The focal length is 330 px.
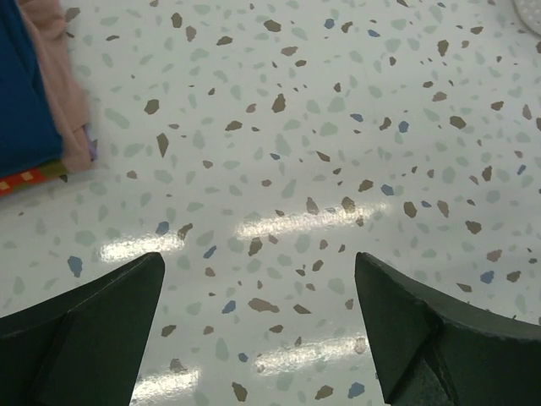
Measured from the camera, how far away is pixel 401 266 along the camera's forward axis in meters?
0.352

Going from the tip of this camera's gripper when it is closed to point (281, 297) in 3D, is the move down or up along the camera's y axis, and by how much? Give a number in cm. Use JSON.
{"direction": "down", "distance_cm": 6.8}

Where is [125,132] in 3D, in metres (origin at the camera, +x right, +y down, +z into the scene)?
(-0.160, -0.078, 0.349)

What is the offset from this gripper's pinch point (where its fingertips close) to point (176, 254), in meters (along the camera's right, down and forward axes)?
(-0.092, 0.024, 0.182)

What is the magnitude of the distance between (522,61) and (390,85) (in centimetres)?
19.1

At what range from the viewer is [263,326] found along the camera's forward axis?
0.325 meters

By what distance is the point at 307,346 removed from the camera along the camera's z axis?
12.83 inches

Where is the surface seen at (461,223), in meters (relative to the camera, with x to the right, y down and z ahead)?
(0.210, 0.020, 0.370)

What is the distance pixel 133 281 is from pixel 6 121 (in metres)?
0.246

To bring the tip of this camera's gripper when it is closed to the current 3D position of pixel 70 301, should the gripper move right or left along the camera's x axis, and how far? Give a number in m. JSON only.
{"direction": "left", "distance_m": 0.048}

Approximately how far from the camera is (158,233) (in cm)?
33.2

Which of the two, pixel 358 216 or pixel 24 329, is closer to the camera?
pixel 24 329

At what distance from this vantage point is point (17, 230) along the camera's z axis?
1.043ft

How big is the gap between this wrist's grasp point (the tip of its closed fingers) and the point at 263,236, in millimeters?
195

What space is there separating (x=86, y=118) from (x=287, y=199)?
0.728ft

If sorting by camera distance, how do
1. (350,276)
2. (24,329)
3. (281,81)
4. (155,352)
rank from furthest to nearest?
(281,81) → (350,276) → (155,352) → (24,329)

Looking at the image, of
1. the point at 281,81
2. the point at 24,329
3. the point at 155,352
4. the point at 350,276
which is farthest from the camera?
the point at 281,81

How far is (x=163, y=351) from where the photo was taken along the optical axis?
311mm

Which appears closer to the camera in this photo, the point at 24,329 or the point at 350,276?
the point at 24,329

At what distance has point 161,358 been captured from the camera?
309 millimetres

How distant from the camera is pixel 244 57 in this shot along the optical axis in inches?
15.01

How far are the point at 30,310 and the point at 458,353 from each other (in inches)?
4.05

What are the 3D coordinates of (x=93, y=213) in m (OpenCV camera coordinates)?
(-0.184, 0.008, 0.329)

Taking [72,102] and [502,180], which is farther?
[502,180]

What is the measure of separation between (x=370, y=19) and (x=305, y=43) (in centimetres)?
9.4

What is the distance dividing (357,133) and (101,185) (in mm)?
283

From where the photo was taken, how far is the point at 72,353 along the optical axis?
0.265 feet
